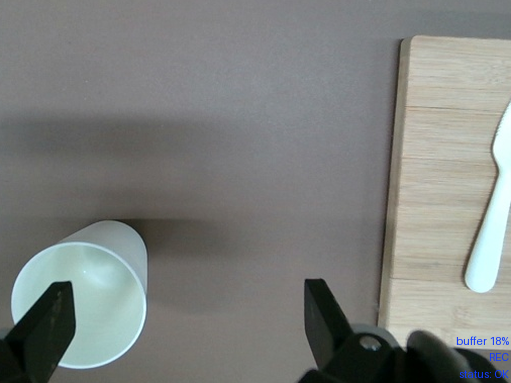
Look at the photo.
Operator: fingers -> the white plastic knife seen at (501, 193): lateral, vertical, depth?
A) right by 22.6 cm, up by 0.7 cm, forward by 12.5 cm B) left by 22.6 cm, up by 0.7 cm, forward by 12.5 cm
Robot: A) right by 22.6 cm, up by 0.7 cm, forward by 12.5 cm
